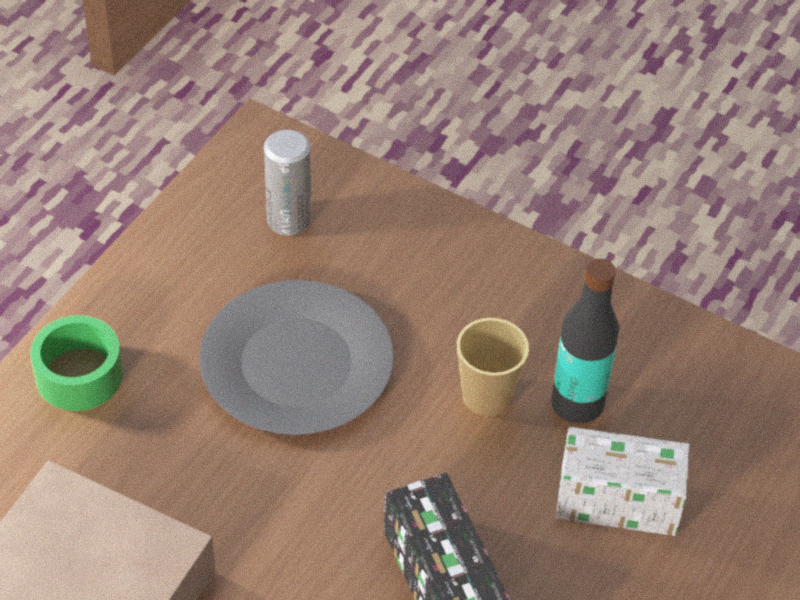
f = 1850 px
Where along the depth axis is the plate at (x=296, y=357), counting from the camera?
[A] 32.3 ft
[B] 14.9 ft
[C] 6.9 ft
[C] 6.9 ft
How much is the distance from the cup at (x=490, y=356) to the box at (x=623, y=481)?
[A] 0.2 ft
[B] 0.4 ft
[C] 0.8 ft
[C] 0.8 ft
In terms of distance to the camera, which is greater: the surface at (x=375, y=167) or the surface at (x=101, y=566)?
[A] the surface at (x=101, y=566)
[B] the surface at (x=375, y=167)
[B] the surface at (x=375, y=167)
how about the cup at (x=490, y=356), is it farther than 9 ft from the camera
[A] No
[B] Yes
[A] No
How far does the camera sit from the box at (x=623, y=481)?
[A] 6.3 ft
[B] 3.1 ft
[A] 6.3 ft
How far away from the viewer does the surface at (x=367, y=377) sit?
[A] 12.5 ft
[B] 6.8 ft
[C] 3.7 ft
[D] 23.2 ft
[B] 6.8 ft
